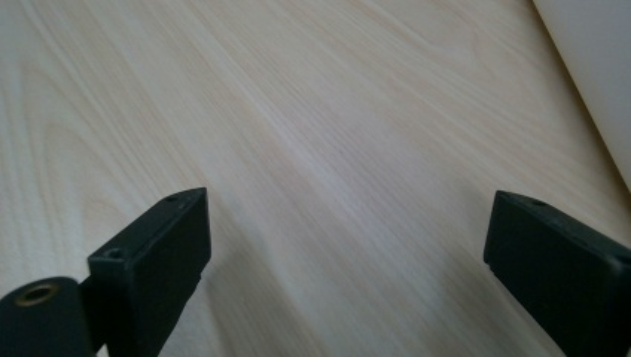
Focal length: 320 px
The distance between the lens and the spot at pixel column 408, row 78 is 147 mm.
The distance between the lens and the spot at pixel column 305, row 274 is 105 mm.
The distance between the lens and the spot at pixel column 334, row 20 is 167 mm.
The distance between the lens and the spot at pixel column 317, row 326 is 98 mm.
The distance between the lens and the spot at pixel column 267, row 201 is 117 mm.
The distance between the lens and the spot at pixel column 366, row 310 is 100 mm.
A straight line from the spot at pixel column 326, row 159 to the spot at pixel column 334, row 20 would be 86 mm long.
